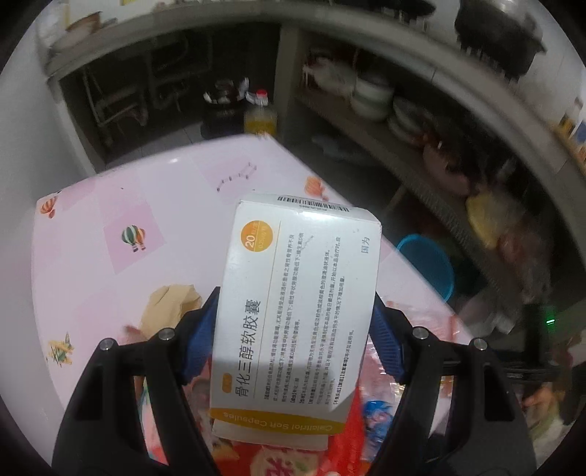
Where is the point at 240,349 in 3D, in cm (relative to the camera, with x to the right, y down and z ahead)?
(-2.2, 4.7, 8.1)

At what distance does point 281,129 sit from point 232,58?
592 mm

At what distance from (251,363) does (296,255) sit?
0.049 m

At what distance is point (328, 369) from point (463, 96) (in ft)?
2.004

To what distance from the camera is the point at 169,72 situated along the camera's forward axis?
0.858 m

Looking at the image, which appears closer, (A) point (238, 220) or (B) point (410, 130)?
(A) point (238, 220)

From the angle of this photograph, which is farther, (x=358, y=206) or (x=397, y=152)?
(x=358, y=206)

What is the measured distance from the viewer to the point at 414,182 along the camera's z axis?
64.8 centimetres

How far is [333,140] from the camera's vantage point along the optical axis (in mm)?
1198

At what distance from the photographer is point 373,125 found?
75.2 cm

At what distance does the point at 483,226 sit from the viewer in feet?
1.705

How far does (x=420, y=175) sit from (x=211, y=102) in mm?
978

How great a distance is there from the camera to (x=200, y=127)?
3.855 feet

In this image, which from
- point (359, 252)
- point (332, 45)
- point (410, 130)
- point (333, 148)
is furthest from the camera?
point (333, 148)

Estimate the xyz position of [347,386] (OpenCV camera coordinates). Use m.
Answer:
(0.023, 0.066, 0.079)

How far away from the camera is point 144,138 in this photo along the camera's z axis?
108.2cm

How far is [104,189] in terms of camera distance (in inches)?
11.60

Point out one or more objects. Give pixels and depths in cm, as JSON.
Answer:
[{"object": "white medicine box", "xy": [297, 304], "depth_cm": 8.5}]
